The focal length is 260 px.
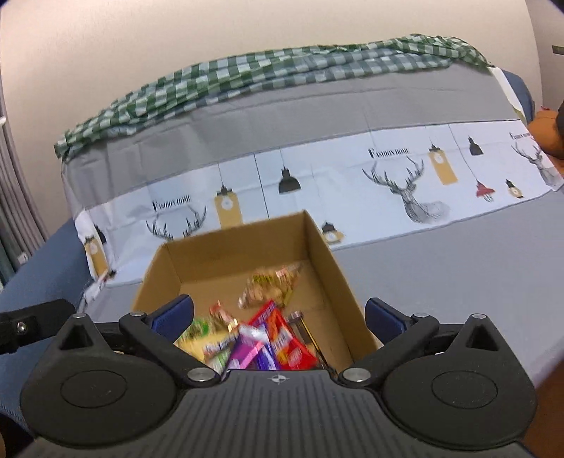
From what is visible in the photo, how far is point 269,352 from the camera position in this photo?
0.300 meters

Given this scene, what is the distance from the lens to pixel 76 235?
58.0 centimetres

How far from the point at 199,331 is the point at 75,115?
935mm

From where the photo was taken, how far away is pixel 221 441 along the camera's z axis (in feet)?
0.117

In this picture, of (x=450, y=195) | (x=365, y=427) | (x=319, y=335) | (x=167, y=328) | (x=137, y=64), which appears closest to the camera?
(x=365, y=427)

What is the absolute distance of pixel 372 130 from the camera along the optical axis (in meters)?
0.660

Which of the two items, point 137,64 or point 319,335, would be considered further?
point 137,64

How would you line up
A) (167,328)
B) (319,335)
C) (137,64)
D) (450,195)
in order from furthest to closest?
(137,64) → (450,195) → (319,335) → (167,328)

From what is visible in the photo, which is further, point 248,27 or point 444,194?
point 248,27

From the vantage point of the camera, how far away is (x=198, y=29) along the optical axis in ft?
2.107

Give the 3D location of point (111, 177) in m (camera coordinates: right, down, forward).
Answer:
(-0.488, -0.173, 0.641)

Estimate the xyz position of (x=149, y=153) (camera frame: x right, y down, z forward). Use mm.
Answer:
(-361, -232, 640)

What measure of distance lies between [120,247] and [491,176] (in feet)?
3.738

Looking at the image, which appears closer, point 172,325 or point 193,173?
point 172,325

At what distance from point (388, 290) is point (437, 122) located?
58.6 centimetres

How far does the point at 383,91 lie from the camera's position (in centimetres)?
64.9

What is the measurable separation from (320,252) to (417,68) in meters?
0.724

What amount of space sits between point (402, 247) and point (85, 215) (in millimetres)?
822

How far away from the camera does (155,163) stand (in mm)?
650

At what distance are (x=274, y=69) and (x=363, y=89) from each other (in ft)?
0.859

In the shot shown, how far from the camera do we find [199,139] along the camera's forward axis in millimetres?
647

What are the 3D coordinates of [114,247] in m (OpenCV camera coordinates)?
(-0.494, 0.033, 0.679)

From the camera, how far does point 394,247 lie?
525mm
